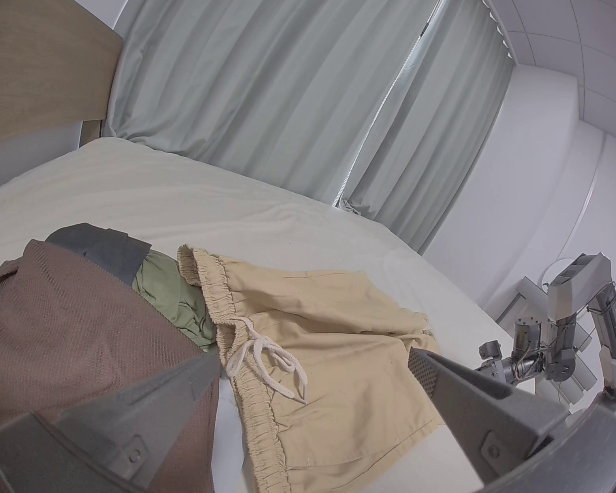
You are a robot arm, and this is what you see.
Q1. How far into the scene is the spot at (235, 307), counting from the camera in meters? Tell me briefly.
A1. 0.215 meters.

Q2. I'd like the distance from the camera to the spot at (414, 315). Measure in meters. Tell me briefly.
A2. 0.433 meters or so.

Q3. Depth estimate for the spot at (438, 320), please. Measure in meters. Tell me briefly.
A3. Estimated at 0.524 meters.

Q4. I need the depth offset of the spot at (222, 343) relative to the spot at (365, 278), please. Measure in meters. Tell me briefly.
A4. That's about -0.357 meters.

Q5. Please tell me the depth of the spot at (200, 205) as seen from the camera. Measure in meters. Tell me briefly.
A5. Somewhere near 0.495 meters.

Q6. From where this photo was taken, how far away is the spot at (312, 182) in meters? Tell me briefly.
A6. 1.284 meters or so.

